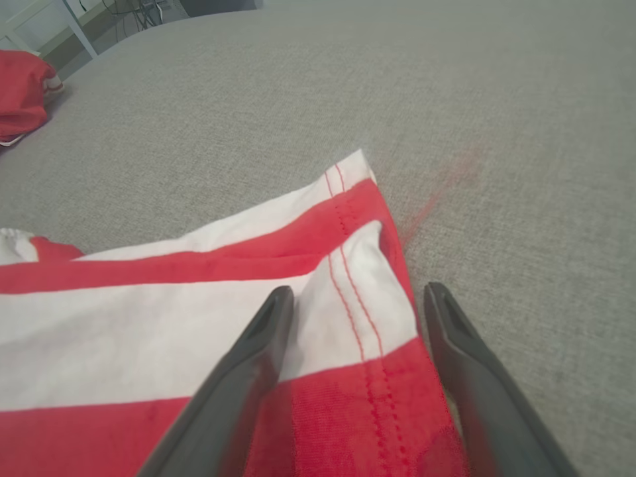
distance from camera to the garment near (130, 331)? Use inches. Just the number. 4.8
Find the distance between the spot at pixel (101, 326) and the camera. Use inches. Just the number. 4.9
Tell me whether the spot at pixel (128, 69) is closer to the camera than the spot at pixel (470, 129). No
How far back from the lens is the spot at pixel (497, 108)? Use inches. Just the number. 4.9
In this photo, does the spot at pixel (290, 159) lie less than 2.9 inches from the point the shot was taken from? No
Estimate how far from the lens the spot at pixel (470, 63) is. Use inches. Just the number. 5.8
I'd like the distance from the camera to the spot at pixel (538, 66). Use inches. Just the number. 5.2
